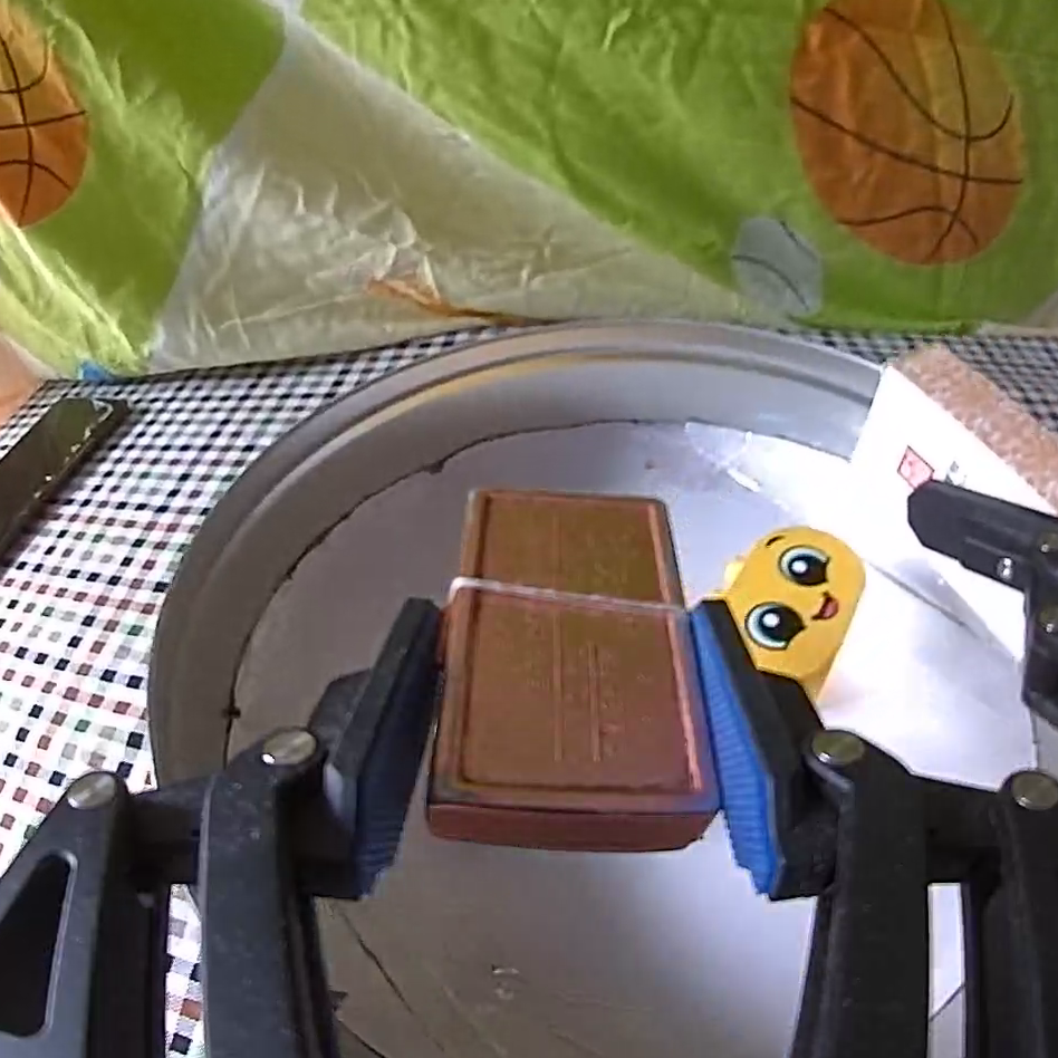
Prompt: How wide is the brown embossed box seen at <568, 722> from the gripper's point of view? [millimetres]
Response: 40

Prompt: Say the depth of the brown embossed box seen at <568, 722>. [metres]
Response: 0.096

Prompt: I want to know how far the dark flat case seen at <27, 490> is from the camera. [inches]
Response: 11.5

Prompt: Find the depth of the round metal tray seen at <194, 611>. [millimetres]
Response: 172

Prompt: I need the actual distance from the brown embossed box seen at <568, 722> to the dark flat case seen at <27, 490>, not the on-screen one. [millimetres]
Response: 357

